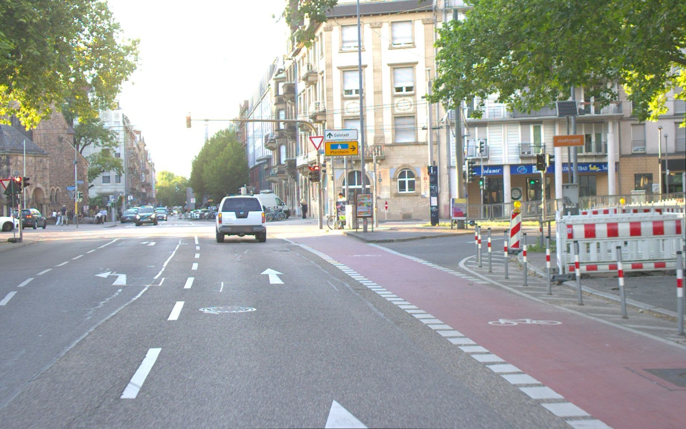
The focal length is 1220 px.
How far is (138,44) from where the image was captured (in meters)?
60.1

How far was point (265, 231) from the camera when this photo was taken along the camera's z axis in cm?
4690

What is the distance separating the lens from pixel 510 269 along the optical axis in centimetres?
2628

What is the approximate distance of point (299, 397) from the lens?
9371 millimetres

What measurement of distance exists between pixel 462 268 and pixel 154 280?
7246mm

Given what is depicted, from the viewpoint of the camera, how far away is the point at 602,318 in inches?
612

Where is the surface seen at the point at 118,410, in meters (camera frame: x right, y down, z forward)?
(-1.61, 1.44, 8.84)

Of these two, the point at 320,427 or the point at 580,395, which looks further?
the point at 580,395

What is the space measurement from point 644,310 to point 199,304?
621cm

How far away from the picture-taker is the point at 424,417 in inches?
334

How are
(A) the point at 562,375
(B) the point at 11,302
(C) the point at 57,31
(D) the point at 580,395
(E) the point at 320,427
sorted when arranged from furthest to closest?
(C) the point at 57,31
(B) the point at 11,302
(A) the point at 562,375
(D) the point at 580,395
(E) the point at 320,427

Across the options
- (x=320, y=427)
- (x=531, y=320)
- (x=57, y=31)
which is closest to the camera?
(x=320, y=427)

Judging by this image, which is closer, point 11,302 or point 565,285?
point 11,302

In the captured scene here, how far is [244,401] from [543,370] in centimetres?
295

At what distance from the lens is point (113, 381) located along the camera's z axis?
1012 centimetres

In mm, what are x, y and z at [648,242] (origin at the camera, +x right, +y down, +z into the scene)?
(5993, 618, 23841)

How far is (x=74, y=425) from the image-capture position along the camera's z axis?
26.9 feet

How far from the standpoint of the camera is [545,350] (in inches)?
482

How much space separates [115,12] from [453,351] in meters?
48.0

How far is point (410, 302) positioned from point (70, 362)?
7399 mm

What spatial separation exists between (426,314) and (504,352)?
3967mm

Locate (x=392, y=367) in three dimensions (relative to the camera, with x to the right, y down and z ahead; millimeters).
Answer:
(465, 1401, 10959)

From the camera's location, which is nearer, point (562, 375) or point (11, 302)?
point (562, 375)
